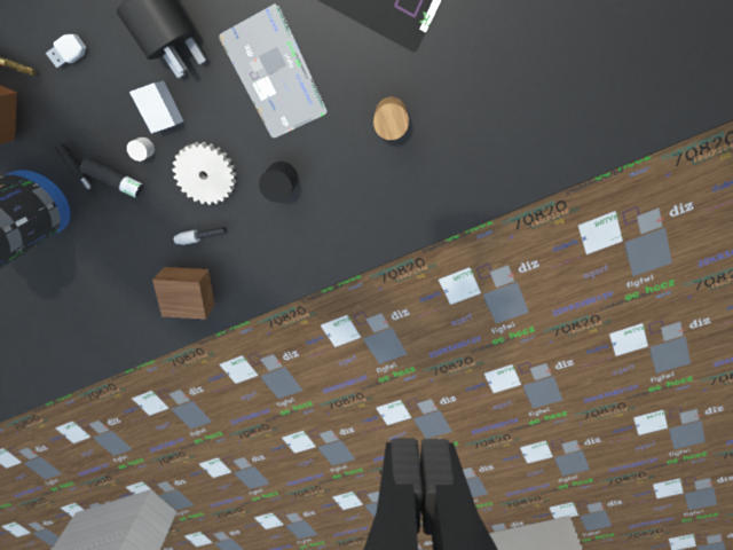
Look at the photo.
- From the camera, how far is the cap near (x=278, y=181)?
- Somewhere near 14.5 in.
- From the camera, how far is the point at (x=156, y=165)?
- Somewhere near 15.6 in.
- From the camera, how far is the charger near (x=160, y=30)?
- Somewhere near 12.2 in.
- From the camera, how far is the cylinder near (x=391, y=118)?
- Somewhere near 13.1 in.
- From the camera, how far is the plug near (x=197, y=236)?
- Somewhere near 16.5 in.
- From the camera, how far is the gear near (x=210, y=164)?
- Somewhere near 15.1 in.
